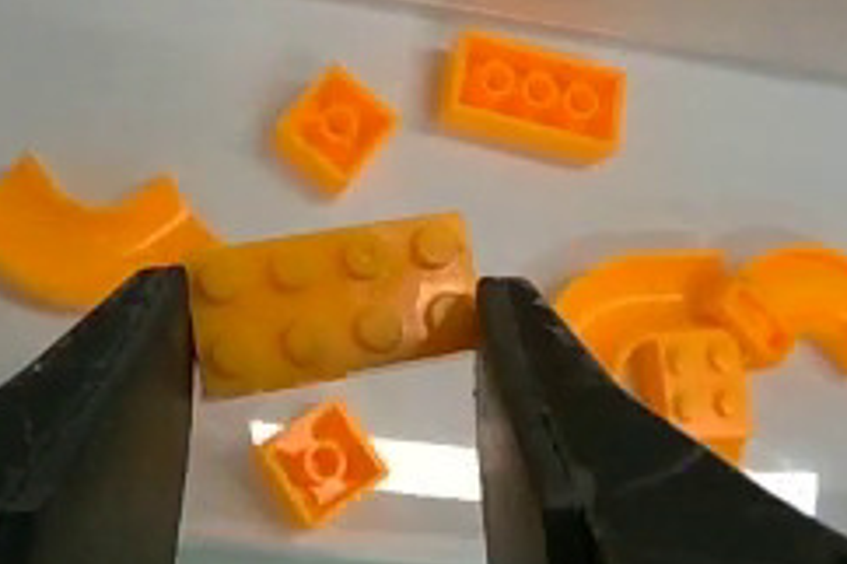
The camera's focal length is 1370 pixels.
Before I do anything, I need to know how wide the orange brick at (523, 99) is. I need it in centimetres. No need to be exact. 2 centimetres.
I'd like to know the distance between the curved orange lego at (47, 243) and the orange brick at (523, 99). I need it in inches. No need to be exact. 3 inches.
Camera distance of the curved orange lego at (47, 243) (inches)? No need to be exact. 9 inches.
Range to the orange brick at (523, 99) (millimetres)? 242 millimetres.
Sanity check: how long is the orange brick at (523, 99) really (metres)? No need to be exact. 0.03 metres.
